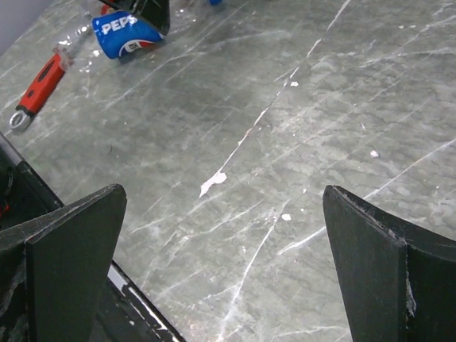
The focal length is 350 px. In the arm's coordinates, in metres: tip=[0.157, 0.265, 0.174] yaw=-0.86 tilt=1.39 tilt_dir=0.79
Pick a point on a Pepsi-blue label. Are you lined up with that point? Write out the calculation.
Pepsi-blue label: at (125, 34)
Where the gripper would land, going straight down: (302, 262)
Gap right in the picture ≈ -0.191 m
Gap up in the picture ≈ 0.282 m
Picture right, in the arm's axes = (cos(yaw), sin(yaw)) = (cos(-0.86), sin(-0.86)) = (0.652, -0.758)
Picture up, in the arm's axes = (-sin(yaw), cos(yaw)) = (0.758, 0.652)
Move = gap right * picture right + gap up * picture up = -0.191 * (0.652, -0.758) + 0.282 * (0.758, 0.652) = (0.089, 0.329) m
New position = tip + move = (0.157, 0.265) + (0.089, 0.329) = (0.246, 0.594) m
Length of the move = sqrt(0.089^2 + 0.329^2) = 0.341 m
Lined up (within 0.02 m)? 0.341 >= 0.02, so no
